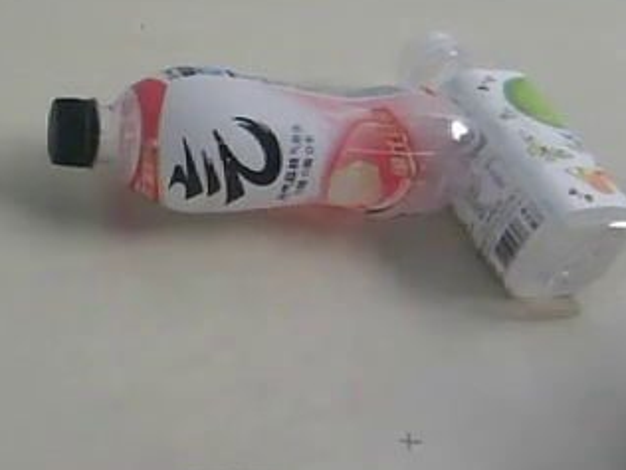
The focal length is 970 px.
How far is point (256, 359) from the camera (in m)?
0.420
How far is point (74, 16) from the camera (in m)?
0.572
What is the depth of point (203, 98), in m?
0.429
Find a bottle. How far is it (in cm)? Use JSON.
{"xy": [545, 215], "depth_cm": 45.8}
